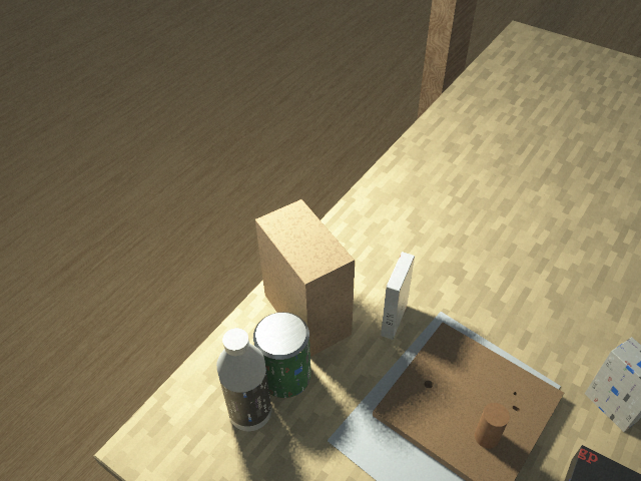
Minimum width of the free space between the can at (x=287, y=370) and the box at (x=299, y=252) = 0.8 cm
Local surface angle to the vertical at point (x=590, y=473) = 90 degrees
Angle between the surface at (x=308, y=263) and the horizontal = 0 degrees
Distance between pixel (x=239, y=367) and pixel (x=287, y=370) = 9.5 cm
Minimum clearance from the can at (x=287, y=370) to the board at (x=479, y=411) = 10.0 cm
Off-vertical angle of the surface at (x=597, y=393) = 0 degrees
